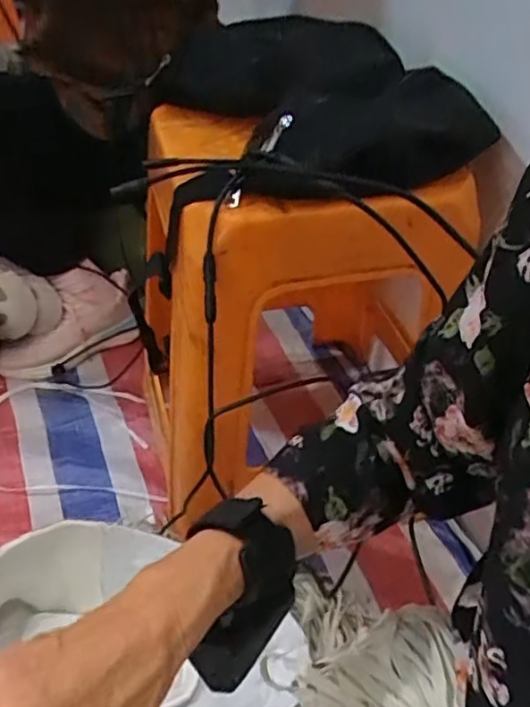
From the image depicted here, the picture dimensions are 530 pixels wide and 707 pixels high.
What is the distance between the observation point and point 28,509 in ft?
2.680

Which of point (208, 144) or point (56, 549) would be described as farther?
point (208, 144)

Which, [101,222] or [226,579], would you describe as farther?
[101,222]

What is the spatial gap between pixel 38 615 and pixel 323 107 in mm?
484

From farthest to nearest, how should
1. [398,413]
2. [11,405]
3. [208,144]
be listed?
1. [11,405]
2. [208,144]
3. [398,413]

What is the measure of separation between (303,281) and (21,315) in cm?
56.2

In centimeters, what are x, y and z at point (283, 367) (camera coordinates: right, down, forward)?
(3.2, 2.3, 103.8)

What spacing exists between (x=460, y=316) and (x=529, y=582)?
129 mm

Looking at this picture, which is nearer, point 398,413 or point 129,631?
point 129,631

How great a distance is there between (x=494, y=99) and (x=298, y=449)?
0.567 metres

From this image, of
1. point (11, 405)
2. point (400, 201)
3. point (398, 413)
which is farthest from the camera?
point (11, 405)

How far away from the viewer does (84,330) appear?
0.993 m

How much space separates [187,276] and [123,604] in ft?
1.047

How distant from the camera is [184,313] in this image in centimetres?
57.7

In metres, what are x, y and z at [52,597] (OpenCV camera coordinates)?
(-0.172, 0.197, 0.499)

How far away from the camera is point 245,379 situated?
61.8cm

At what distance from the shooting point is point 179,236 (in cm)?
55.5

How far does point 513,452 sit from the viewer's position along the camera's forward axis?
0.257 metres

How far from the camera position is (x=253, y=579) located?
1.050 feet

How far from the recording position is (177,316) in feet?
1.960

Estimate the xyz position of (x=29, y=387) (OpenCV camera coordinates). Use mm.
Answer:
(-373, 53, 975)

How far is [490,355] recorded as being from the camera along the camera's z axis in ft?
0.921

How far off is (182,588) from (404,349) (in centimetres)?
74.3
